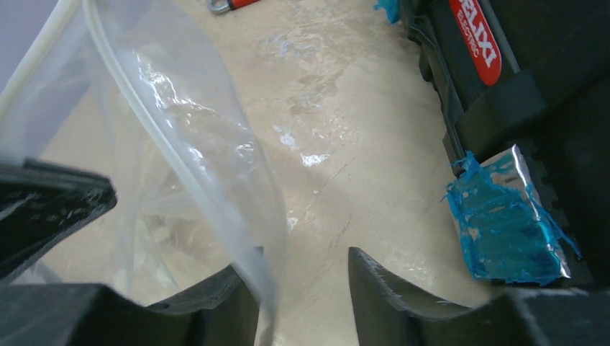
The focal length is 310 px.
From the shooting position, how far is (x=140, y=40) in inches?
16.49

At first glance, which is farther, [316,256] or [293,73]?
[293,73]

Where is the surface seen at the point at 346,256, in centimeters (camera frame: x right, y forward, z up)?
(3.4, 29.8, -7.6)

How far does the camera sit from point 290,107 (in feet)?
1.151

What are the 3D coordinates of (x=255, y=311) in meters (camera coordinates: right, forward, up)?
(-0.020, 0.115, -0.050)

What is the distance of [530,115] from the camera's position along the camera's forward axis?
143 millimetres

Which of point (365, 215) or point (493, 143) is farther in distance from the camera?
point (365, 215)

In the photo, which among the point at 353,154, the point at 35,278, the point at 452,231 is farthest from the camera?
the point at 35,278

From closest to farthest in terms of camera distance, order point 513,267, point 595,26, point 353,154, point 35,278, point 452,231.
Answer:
point 595,26 < point 513,267 < point 452,231 < point 353,154 < point 35,278

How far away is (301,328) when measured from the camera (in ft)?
0.947

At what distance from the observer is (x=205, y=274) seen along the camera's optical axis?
320mm

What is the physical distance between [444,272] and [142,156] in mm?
345

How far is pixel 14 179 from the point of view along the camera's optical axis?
110 millimetres

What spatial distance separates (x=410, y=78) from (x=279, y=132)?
0.501 ft

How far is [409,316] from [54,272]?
1.417ft

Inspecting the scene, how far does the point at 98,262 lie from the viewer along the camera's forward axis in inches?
13.57

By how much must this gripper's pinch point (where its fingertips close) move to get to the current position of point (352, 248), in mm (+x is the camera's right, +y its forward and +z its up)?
(25, 22, -2)

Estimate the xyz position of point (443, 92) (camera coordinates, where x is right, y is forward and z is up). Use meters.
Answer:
(0.094, 0.219, 0.059)

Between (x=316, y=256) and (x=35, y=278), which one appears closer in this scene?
(x=316, y=256)

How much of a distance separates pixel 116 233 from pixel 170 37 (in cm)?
25.8

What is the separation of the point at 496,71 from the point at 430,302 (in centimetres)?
15.0

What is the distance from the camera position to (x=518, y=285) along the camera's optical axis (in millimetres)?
166

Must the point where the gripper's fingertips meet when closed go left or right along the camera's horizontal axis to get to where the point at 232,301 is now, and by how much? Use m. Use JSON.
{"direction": "left", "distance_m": 0.018}

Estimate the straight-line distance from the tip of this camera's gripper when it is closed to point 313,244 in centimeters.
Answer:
16.3

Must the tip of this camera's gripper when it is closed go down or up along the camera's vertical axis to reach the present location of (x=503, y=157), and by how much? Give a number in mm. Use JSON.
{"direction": "up", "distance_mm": 46}

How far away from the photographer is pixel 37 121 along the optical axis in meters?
0.400
